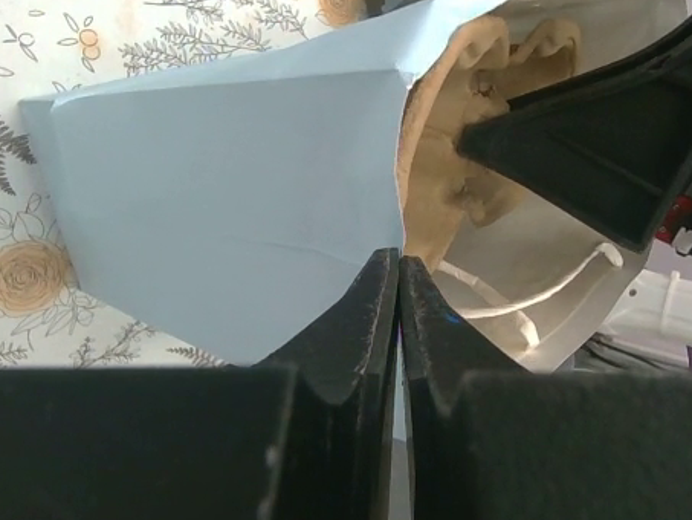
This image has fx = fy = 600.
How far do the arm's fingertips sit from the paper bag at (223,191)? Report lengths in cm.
7.3
